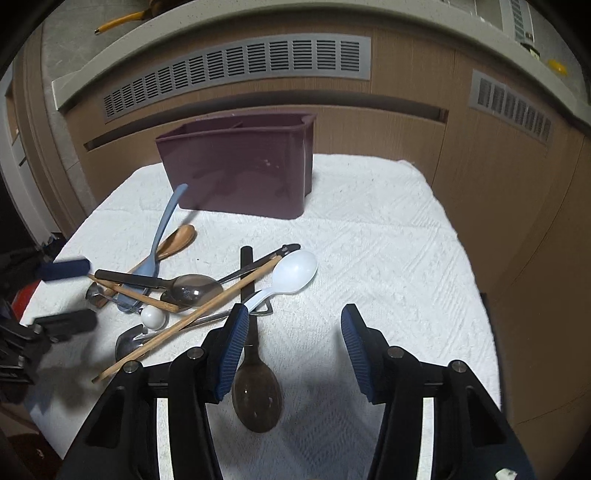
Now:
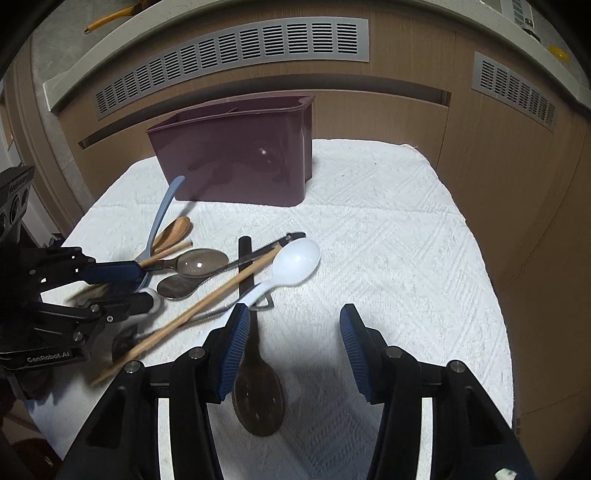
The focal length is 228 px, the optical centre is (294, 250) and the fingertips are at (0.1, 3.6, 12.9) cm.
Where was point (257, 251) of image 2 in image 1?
[257, 261]
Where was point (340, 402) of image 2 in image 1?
[332, 401]
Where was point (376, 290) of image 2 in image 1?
[368, 299]
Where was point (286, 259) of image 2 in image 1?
[285, 268]
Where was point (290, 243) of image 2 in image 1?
[290, 254]
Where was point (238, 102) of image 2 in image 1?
[243, 117]
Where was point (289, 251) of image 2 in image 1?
[288, 261]
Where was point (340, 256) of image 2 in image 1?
[335, 267]
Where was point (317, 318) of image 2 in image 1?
[313, 324]
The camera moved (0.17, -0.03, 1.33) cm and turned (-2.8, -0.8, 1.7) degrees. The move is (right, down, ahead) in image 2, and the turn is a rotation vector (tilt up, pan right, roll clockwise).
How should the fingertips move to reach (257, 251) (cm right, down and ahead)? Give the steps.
Same point in image 1: (257, 261)
Lens distortion: small
With the camera's turn undone = (257, 261) rotated by (2.8, 0.8, -1.7) degrees = (260, 251)
Parallax in x = 260 − 257 = 3 px, too small to triangulate
Depth ≈ 19.5 cm
Right of the camera = (x − centre x) × depth / focal length = (257 − 294) × 19.5 / 228 = -3.2 cm
Down from the camera = (y − centre y) × depth / focal length = (251 − 250) × 19.5 / 228 = 0.1 cm
From the fingertips = (right, down, depth) − fingertips = (-3.2, 0.1, 19.5) − (0.1, 3.6, 12.9) = (-3.3, -3.5, 6.6) cm
Between the fingers? no
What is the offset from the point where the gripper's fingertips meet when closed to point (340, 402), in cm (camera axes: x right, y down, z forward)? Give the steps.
Same point in image 1: (332, 401)
Lens distortion: noticeable, but triangulation still works here
With the camera's turn undone = (332, 401) rotated by (2.8, 0.8, -1.7) degrees = (338, 385)
Parallax in y = 385 − 402 = -17 px
Pixels from centre = 385 − 250 = 135 px
Depth = (focal length × move down − pixels from centre × move ahead) / parallax = (228 × (-0.03) − 135 × 1.33) / (-17) = (-6.84 − 179.55) / (-17) = -186.39 / (-17) = 11.0 cm
Right of the camera ≈ 2.7 cm
Down from the camera ≈ 8.9 cm
From the fingertips = (right, down, depth) − fingertips = (2.7, 8.9, 11.0) − (0.1, 3.6, 12.9) = (2.6, 5.3, -1.9) cm
Between the fingers? no
